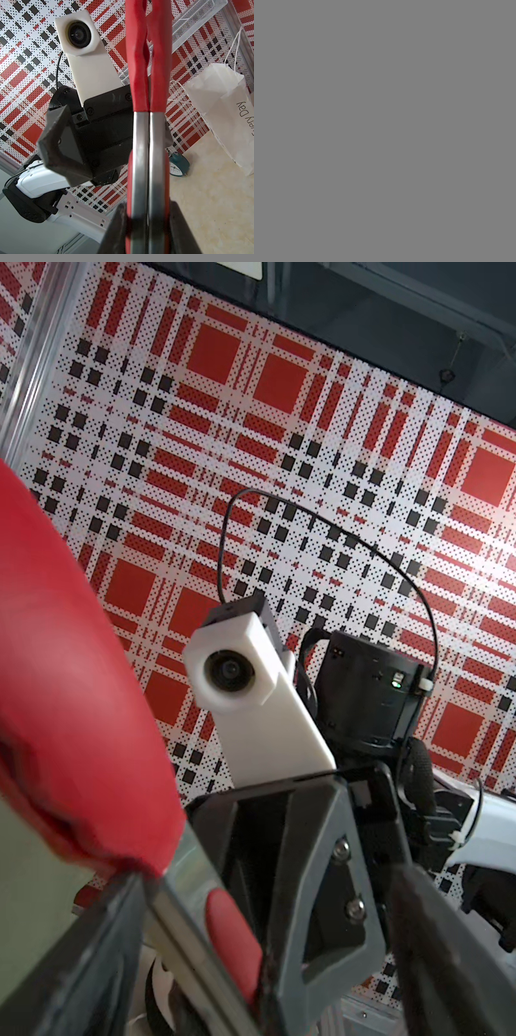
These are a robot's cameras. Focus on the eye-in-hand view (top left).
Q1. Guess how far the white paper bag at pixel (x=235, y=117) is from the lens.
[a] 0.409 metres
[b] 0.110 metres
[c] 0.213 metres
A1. [a]

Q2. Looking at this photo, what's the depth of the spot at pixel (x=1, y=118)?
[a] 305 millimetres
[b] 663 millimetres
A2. [b]

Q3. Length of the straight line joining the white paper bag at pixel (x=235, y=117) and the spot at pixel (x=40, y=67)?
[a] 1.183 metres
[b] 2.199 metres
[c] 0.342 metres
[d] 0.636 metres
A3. [d]

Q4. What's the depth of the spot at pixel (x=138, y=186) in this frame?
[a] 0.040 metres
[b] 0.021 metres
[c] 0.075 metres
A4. [c]

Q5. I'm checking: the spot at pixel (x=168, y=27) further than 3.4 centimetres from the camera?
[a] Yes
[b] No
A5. [a]

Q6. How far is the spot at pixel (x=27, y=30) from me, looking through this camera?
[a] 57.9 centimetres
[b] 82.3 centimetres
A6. [a]

